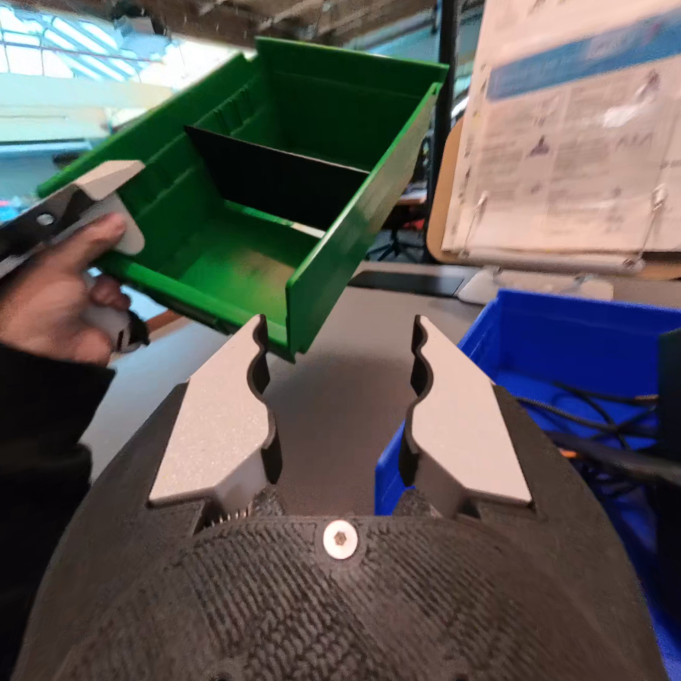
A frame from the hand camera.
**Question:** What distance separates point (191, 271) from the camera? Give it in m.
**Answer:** Point (191, 271) sits about 0.294 m away.

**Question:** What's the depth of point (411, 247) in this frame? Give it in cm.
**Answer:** 288.2 cm.

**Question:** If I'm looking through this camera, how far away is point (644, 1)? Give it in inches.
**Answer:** I'd say 13.4 in.

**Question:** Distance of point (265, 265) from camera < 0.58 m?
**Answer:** Yes.

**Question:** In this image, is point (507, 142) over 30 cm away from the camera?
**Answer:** Yes.

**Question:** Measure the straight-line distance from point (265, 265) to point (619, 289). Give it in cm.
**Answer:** About 60.2 cm apart.

